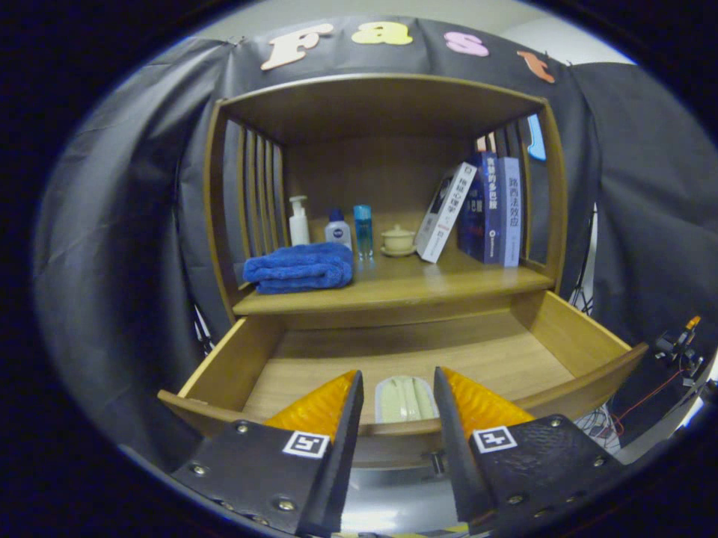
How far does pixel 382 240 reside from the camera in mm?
673

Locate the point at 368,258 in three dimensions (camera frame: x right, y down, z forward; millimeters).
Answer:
(22, -31, 599)

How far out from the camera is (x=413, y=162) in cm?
61.2

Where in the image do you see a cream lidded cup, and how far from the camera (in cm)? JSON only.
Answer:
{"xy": [397, 240], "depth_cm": 56.6}

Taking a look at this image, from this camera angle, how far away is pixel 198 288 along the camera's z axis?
0.693 m

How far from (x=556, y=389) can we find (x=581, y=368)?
176 mm

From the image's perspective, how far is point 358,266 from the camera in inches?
21.15

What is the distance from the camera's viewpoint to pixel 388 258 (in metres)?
0.591

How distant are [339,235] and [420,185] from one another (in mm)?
278

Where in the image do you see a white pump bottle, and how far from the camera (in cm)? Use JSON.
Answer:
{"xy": [298, 221], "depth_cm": 57.0}

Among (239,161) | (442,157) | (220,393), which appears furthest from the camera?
(442,157)

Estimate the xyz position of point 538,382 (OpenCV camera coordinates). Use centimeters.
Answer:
(25.0, 18.8, 24.2)

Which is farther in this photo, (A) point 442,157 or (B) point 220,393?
(A) point 442,157

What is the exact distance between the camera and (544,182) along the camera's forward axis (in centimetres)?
62.2

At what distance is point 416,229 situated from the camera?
2.195 ft

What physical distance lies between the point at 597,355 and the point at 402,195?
0.616m

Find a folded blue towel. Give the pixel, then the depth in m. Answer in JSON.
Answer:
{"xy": [299, 269], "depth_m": 0.377}

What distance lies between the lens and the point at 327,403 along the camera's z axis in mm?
100

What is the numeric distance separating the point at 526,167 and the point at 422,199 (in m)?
0.316

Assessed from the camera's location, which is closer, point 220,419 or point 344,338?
point 220,419

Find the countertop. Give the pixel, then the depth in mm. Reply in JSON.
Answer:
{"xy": [436, 288], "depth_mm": 363}
